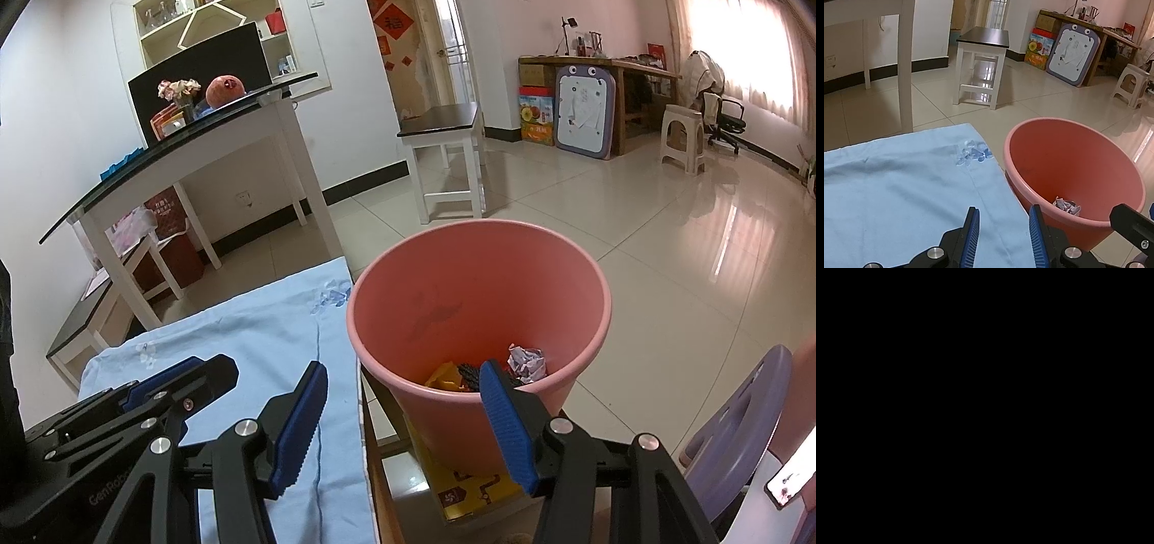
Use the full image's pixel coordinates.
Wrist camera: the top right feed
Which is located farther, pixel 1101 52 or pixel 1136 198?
pixel 1101 52

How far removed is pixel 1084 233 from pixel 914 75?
191.4cm

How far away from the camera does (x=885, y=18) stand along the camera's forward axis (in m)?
1.42

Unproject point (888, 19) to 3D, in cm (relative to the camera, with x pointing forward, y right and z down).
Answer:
(144.6, -83.1, -95.4)

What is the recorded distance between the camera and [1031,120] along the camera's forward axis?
1.124 feet

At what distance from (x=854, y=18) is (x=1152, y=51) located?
4.37 meters

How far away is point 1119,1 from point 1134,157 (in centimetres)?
386.0

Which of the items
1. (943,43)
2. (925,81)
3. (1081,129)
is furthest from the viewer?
(943,43)

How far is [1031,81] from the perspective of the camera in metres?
2.09

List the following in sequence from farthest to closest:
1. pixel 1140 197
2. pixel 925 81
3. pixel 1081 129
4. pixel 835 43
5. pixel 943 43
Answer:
pixel 943 43, pixel 925 81, pixel 835 43, pixel 1081 129, pixel 1140 197

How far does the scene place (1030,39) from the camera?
2552 millimetres

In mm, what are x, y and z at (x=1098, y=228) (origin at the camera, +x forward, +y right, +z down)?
(200, 122, 103)

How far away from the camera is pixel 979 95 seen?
1.64 m

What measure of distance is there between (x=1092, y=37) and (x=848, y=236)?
250.6 cm

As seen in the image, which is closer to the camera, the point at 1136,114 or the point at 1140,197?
the point at 1140,197

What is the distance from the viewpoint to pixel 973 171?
0.28 metres

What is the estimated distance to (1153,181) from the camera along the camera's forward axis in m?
1.11

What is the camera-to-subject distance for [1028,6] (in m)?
2.30

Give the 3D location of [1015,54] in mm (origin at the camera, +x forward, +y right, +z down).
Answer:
(2683, 339, -1049)

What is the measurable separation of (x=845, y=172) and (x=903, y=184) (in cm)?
9.2

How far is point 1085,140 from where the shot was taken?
1.196 ft

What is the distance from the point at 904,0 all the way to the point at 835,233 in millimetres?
634

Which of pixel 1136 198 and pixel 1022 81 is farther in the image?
pixel 1022 81
